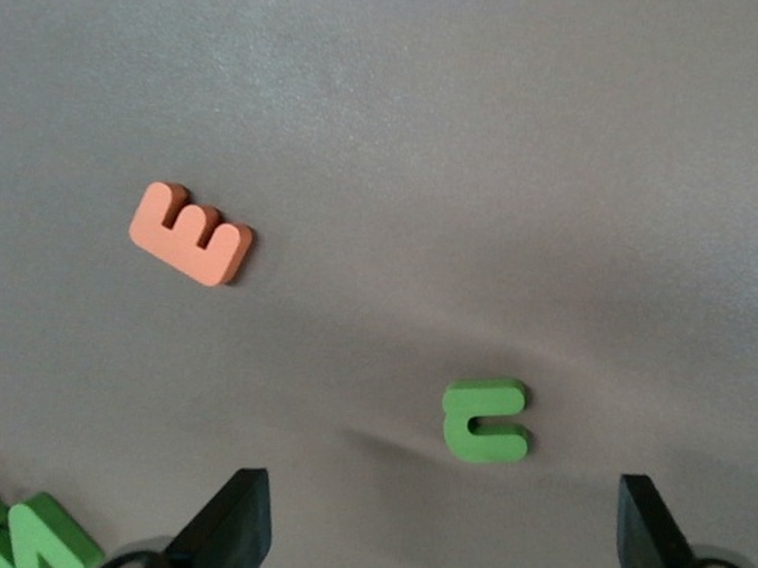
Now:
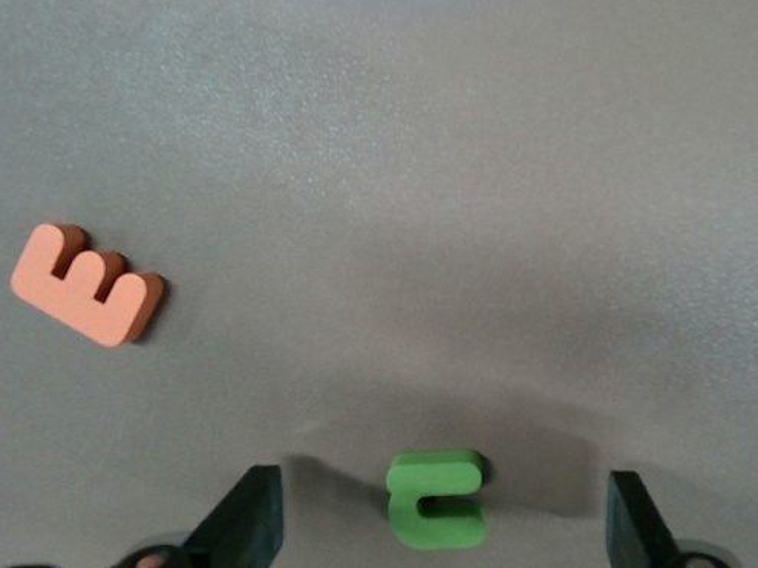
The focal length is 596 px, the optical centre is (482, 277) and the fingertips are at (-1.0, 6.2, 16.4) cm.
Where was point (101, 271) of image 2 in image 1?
[203, 222]
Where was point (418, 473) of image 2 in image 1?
[469, 396]
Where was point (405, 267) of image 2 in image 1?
[448, 234]
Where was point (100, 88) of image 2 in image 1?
[199, 65]
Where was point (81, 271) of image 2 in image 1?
[186, 222]
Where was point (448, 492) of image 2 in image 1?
[495, 413]
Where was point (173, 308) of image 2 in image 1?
[260, 255]
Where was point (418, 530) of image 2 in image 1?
[469, 446]
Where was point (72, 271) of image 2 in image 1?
[179, 222]
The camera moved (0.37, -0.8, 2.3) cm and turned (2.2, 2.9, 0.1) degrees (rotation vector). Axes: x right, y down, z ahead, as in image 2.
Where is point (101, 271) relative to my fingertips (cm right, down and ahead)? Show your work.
In image 1: (203, 222)
Lens distortion: small
Corrected for the turn = (203, 222) rotated by (-2.2, -2.9, -0.1) degrees = (166, 244)
Shift in x = 166 - 101 = 65 px
Pixels from centre = 166 - 482 = -316 px
Depth = (focal length × move right - pixels from centre × move ahead) / shift = (596 × 0.37 - (-316) × 2.3) / 65 = (220.52 - (-726.8)) / 65 = 947.32 / 65 = 14.6 cm
Right of the camera = (x - centre x) × depth / focal length = (101 - 482) × 14.6 / 596 = -9.3 cm
Down from the camera = (y - centre y) × depth / focal length = (271 - 277) × 14.6 / 596 = -0.1 cm
Offset = (right, down, depth) - fingertips = (-9.3, -0.1, 14.6) - (-1.0, 6.2, 16.4) = (-8.3, -6.3, -1.8) cm
Between the fingers? no
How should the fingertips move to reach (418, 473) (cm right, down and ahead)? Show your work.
In image 1: (469, 396)
Lens distortion: small
Corrected for the turn = (469, 396) rotated by (-2.2, -2.9, -0.1) degrees = (439, 420)
Shift in y = 420 - 473 = -53 px
Pixels from centre = 420 - 277 = 143 px
Depth = (focal length × move down - pixels from centre × move ahead) / shift = (596 × (-0.8) - 143 × 2.3) / (-53) = (-476.8 - 328.9) / (-53) = -805.7 / (-53) = 15.2 cm
Right of the camera = (x - centre x) × depth / focal length = (418 - 482) × 15.2 / 596 = -1.6 cm
Down from the camera = (y - centre y) × depth / focal length = (473 - 277) × 15.2 / 596 = 5.0 cm
Offset = (right, down, depth) - fingertips = (-1.6, 5.0, 15.2) - (-1.0, 6.2, 16.4) = (-0.6, -1.2, -1.2) cm
Between the fingers? maybe
